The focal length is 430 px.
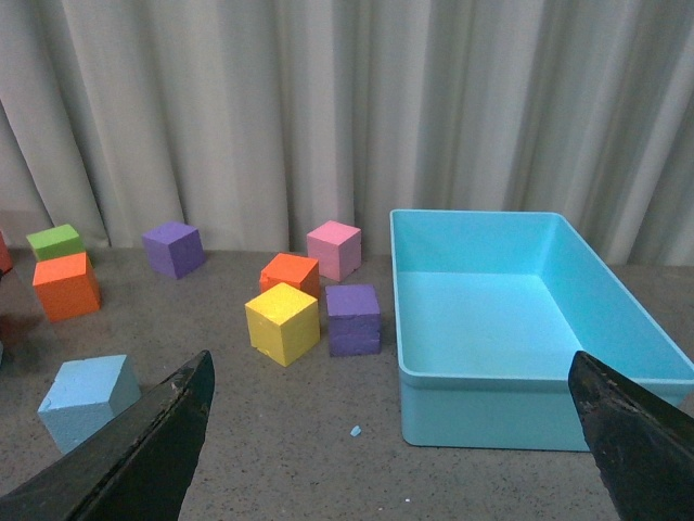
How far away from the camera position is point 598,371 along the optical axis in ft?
0.295

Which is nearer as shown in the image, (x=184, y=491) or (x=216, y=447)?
(x=184, y=491)

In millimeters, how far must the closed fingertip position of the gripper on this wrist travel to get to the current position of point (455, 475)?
321

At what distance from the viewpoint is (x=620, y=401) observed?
82 mm

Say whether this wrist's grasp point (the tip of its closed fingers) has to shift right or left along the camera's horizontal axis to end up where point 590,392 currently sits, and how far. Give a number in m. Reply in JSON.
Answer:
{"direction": "right", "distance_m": 0.044}

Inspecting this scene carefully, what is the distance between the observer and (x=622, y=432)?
82mm

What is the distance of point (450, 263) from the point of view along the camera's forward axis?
0.648 meters

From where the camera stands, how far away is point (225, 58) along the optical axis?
563mm

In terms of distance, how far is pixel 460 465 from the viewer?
37.6 centimetres

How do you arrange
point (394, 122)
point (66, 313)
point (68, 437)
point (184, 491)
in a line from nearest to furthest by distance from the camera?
1. point (184, 491)
2. point (68, 437)
3. point (66, 313)
4. point (394, 122)

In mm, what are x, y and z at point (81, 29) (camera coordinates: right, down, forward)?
(-335, -298, 540)

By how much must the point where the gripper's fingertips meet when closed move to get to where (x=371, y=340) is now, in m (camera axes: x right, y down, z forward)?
(0.019, 0.062, 0.389)

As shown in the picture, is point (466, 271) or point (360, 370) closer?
point (360, 370)

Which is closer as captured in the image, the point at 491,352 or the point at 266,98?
the point at 491,352

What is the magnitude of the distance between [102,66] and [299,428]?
0.525 m

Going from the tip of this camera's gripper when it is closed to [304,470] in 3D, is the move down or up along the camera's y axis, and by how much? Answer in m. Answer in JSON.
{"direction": "down", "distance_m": 0.155}

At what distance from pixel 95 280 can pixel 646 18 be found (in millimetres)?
821

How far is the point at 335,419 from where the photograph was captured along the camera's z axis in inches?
16.53

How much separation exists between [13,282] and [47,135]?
229 millimetres

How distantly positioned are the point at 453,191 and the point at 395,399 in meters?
0.397

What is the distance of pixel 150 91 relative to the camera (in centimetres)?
60.4

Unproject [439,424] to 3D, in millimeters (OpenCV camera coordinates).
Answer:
(79, 136, 368)

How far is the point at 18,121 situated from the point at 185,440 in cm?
71.8

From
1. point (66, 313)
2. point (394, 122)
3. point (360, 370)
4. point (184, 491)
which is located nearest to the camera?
point (184, 491)

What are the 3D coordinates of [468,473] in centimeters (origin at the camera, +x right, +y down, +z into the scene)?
(10.4, 17.9, 36.9)

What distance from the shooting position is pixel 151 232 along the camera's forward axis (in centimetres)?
65.2

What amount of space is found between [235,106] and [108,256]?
337 millimetres
